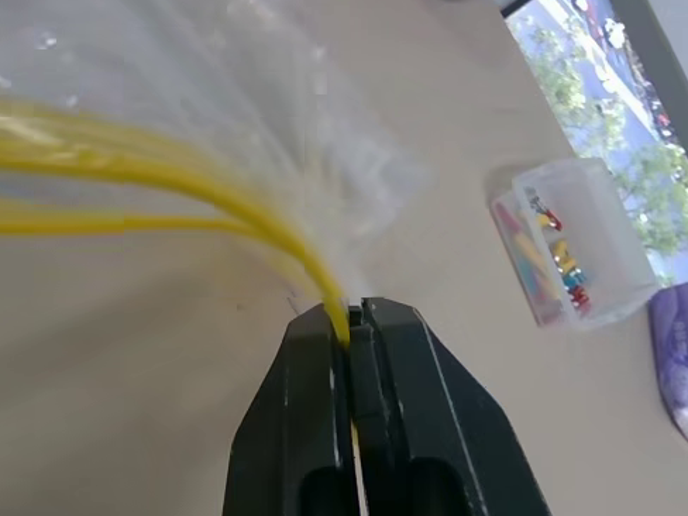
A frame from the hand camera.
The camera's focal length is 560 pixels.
Q: Give me the depth of pixel (585, 291). Tell me briefly.
A: Around 11.8 in.
Q: closest to cam between pixel (623, 230) and pixel (375, 436)? Tell me briefly.
A: I'd say pixel (375, 436).
Q: Range to pixel (668, 389)? Tell me briefly.
A: Looks like 13.8 in.
Q: Let me check the distance from pixel (350, 506) to pixel (375, 436). Tell me briefly.
A: approx 0.3 in
